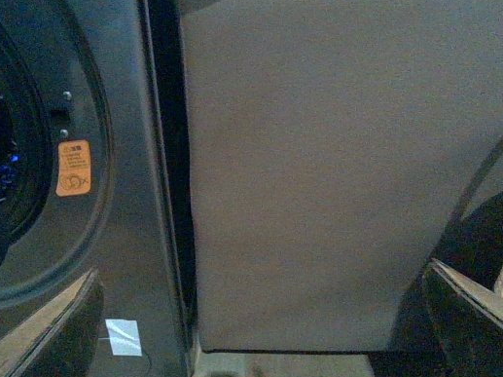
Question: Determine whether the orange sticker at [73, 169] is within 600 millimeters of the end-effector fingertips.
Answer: yep

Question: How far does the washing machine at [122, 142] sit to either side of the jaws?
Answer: left 11.0 centimeters

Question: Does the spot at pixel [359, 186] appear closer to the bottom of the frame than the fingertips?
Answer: nope

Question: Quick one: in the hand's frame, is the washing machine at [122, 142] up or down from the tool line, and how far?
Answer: down 8.6 centimeters

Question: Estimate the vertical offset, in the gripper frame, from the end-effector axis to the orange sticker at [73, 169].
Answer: down 11.8 centimeters

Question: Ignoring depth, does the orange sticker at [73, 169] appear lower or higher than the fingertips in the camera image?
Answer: higher

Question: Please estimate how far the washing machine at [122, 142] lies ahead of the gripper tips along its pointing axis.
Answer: 27.9 centimeters

